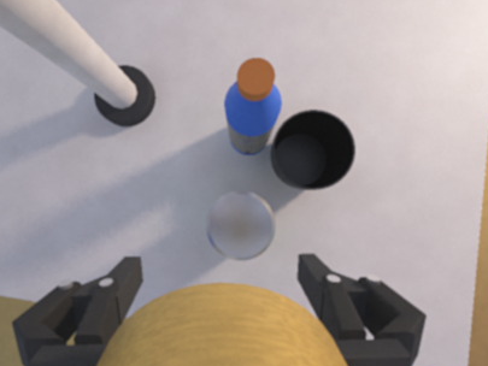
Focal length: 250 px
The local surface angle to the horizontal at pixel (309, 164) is 0 deg.
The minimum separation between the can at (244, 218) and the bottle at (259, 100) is 58 mm.
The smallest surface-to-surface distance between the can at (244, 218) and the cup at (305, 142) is 37 mm.
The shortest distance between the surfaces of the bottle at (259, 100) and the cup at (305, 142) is 5 mm.
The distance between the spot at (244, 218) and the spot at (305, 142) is 175 mm.
